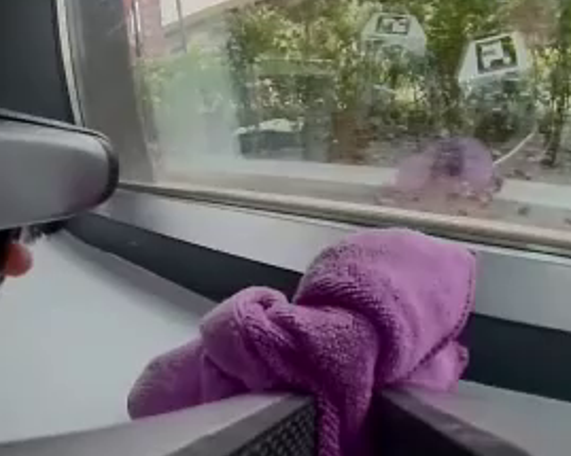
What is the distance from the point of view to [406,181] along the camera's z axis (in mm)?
224

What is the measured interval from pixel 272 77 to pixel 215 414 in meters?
0.26

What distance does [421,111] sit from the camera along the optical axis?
0.20 meters

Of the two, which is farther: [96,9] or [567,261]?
[96,9]

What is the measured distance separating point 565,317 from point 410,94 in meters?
0.17

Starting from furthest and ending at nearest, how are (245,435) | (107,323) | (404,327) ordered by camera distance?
(107,323)
(404,327)
(245,435)

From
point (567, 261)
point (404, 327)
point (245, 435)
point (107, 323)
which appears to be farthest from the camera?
point (107, 323)

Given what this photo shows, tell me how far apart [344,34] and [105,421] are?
31.1cm

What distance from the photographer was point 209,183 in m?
0.37

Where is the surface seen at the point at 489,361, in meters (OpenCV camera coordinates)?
(0.100, 0.070, 0.134)

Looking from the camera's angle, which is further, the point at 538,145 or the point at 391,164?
the point at 391,164

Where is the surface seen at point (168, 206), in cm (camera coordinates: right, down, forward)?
(-12.7, -2.2, 34.8)

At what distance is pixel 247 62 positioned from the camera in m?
0.28

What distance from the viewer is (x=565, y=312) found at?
11.4cm

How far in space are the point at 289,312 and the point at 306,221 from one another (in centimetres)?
16.3

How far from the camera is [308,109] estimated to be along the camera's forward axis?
25.5cm

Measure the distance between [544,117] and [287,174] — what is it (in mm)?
212

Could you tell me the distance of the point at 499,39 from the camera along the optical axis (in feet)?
0.48

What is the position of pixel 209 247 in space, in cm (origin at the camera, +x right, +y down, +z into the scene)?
(-5.7, 1.4, 24.2)

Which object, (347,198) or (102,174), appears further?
(347,198)

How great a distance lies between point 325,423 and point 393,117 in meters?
0.20

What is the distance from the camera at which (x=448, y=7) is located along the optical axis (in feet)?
0.52

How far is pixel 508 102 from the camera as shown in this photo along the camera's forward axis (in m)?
0.16
